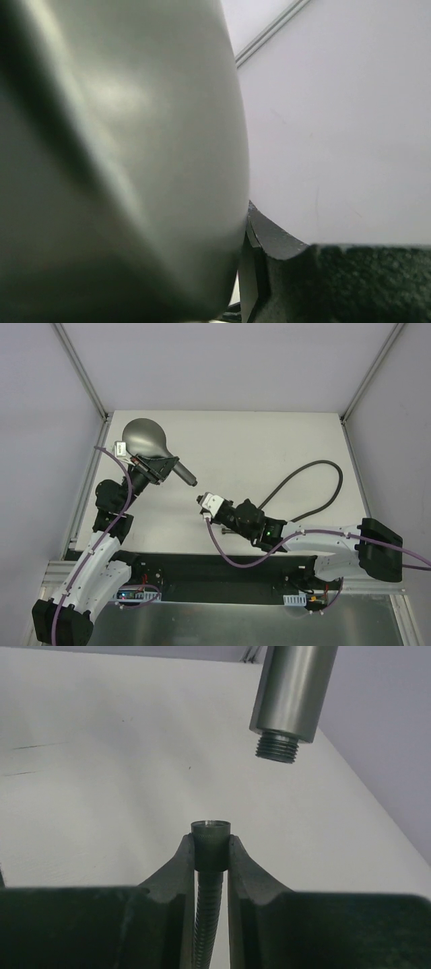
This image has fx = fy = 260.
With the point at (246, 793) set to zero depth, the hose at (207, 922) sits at -320mm.
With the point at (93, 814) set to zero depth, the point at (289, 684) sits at -199mm.
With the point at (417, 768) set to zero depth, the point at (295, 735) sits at -434mm.
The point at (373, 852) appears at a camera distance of 524mm.
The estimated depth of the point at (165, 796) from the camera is 391mm.
